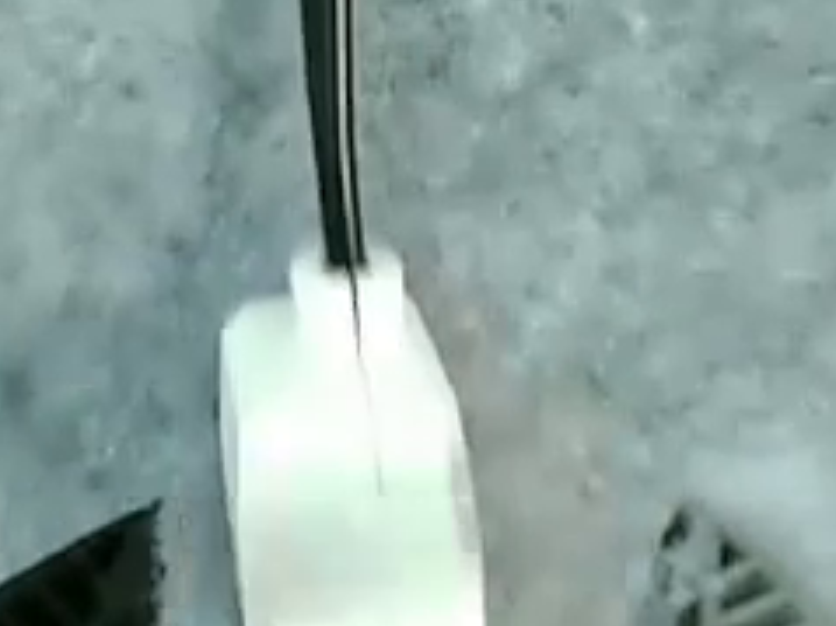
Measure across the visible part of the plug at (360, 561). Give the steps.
Actual size ≈ 2.0 cm
Edges: (240, 578), (479, 546)
Size in pixels = sqrt((479 - 240)^2 + (578 - 546)^2) = 241 px
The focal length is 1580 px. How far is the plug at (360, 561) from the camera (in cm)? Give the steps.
Depth = focal length * actual size / size in pixels = 1580 * 2.0 / 241 = 13.1 cm
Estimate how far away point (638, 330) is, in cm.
15.4
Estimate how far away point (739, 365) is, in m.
0.157
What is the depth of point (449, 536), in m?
0.130
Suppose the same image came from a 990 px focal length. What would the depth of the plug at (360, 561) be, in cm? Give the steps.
Depth = focal length * actual size / size in pixels = 990 * 2.0 / 241 = 8.2 cm
